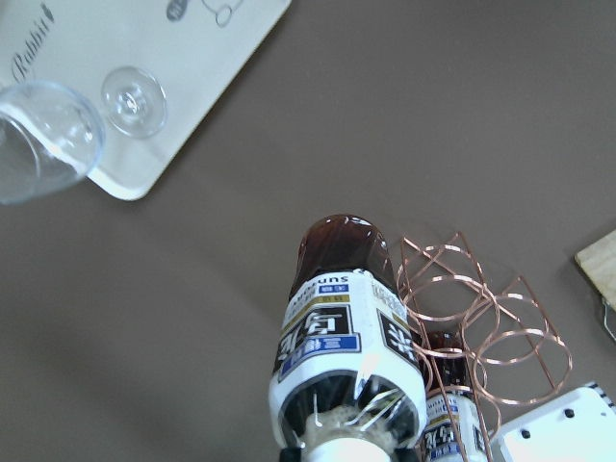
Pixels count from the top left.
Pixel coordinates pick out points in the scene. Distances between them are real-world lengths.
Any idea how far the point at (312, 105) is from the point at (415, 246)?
Around 19.0 cm, point to point.
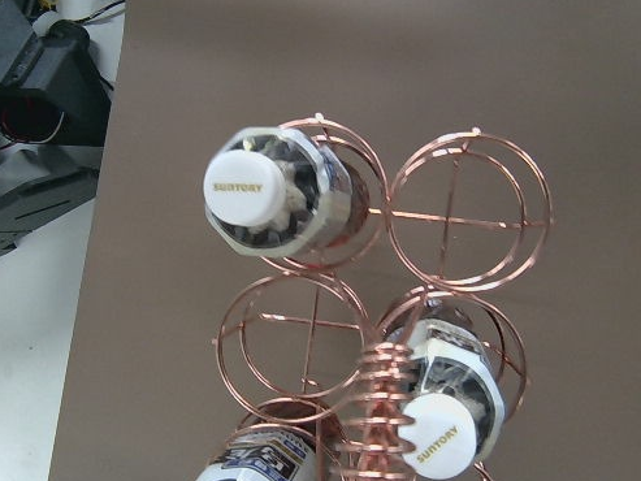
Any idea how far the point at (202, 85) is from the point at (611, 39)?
Around 31.0 cm, point to point.
